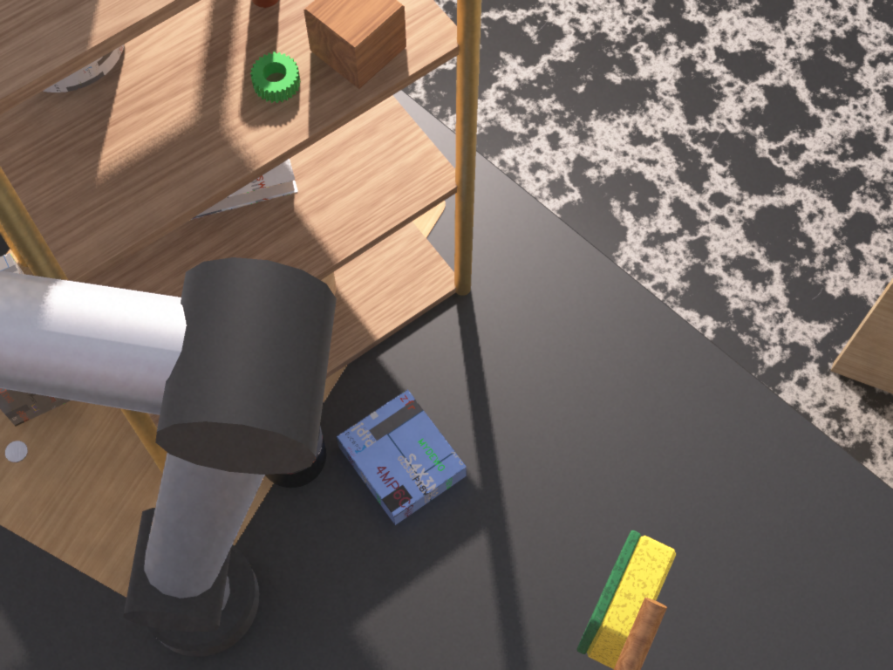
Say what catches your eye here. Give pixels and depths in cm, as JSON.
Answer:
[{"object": "sponge", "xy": [625, 597], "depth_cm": 71.5}, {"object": "gear", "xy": [272, 67], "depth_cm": 88.4}]

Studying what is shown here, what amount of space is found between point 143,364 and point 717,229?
170.6 cm

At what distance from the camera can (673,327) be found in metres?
1.24

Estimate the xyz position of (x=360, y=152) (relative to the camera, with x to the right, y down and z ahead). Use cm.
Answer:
(-6.9, -14.8, 108.5)

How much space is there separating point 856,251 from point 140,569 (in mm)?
1511

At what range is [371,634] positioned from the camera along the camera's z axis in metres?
1.13

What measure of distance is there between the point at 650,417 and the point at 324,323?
2.070 ft

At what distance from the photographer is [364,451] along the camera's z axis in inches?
45.87

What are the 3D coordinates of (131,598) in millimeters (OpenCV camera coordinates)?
(-238, 198, 1012)

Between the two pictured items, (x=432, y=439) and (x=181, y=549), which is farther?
(x=432, y=439)

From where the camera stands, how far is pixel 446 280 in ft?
4.10

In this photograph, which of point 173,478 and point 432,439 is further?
point 432,439

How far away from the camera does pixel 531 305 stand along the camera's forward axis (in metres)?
1.25

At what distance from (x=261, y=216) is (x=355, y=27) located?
0.25m

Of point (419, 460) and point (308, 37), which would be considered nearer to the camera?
point (308, 37)

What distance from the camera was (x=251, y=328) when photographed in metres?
0.60

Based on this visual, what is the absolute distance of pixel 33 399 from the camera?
1176 millimetres

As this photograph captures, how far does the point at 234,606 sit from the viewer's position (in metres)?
1.10
